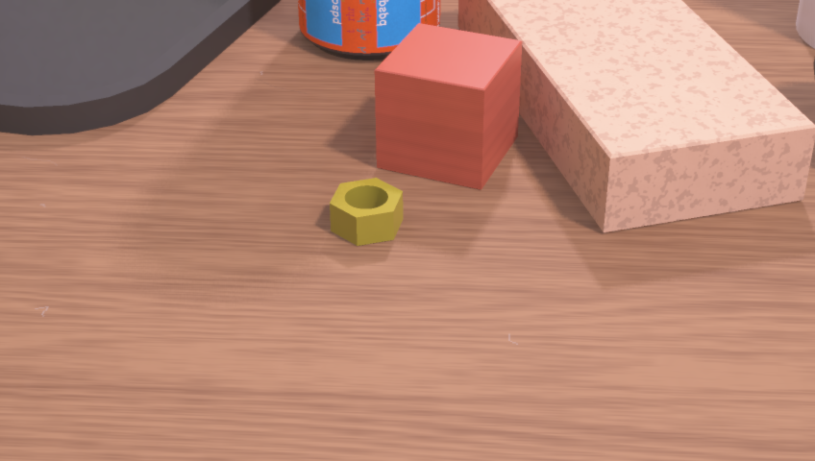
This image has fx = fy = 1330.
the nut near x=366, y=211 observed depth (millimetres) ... 383
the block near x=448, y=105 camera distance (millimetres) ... 399
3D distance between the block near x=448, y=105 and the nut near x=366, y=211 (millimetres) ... 43
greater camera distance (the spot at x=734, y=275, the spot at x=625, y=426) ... spot at x=734, y=275
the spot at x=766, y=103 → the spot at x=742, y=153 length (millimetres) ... 23
